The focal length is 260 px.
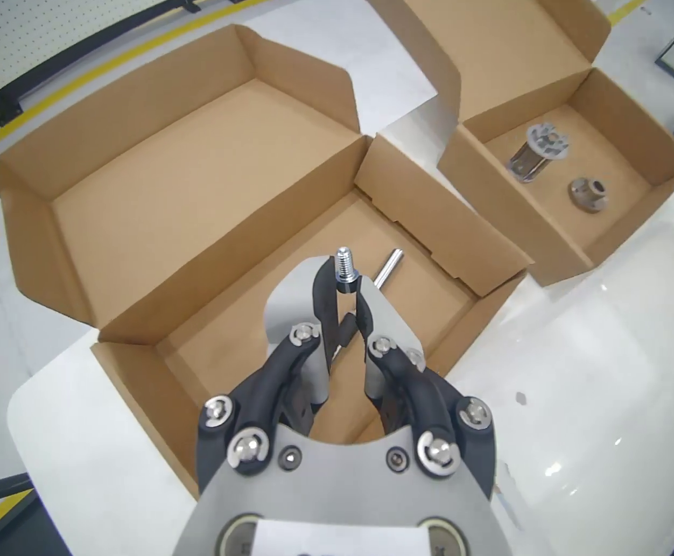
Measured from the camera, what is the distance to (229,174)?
27.3cm

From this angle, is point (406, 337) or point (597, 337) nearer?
point (406, 337)

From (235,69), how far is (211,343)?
342mm

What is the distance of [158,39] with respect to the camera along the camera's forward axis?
4.195ft

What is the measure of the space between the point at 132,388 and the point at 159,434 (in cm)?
4.1

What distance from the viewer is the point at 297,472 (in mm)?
58

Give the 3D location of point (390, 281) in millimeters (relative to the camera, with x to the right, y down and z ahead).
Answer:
(62, 4, 296)

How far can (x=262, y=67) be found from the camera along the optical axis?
12.70 inches

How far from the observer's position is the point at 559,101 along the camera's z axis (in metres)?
0.395

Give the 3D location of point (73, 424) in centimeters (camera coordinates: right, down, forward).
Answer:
(-25.5, 14.1, 22.6)

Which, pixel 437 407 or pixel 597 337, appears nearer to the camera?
pixel 437 407

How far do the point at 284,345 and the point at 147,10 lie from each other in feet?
6.641

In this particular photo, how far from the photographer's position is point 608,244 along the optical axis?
28.2 cm

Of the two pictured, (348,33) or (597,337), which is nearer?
(597,337)

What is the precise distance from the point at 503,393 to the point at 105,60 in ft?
6.877

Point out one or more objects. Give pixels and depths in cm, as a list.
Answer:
- white label (337, 543): 4.6 cm
- long rod (388, 265): 28.8 cm
- small bolt (345, 265): 13.6 cm

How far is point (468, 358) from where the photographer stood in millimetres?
274

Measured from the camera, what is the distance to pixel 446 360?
0.730ft
